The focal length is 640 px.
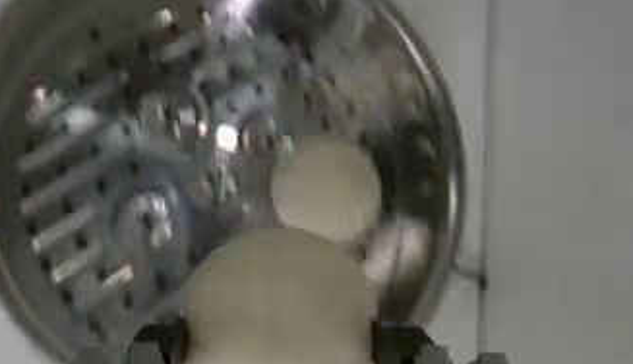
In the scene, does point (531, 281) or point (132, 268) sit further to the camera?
point (531, 281)

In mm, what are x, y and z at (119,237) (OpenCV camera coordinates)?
(-127, 35, 394)

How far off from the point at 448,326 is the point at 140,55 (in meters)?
0.395

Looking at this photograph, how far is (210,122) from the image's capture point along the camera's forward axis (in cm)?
42.8

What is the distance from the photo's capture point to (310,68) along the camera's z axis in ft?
1.401

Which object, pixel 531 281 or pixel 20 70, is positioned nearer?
pixel 20 70

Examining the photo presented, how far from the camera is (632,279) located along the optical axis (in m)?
0.508

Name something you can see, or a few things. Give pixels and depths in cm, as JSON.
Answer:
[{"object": "held bun", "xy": [275, 310], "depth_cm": 22.5}, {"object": "basket", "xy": [90, 196], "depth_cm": 39.0}]

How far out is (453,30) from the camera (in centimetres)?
70.8

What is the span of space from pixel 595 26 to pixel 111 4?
17.35 inches

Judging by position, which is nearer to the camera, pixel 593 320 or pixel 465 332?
pixel 593 320

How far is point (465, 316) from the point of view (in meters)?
0.634

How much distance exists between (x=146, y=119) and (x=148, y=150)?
0.020m

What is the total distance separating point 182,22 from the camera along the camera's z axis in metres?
0.403

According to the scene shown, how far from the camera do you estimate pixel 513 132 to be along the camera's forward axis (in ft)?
2.214

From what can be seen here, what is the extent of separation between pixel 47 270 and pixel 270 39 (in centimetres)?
20.5

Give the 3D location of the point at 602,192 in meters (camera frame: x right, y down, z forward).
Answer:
(0.235, 0.009, 0.551)

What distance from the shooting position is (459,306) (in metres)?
0.634
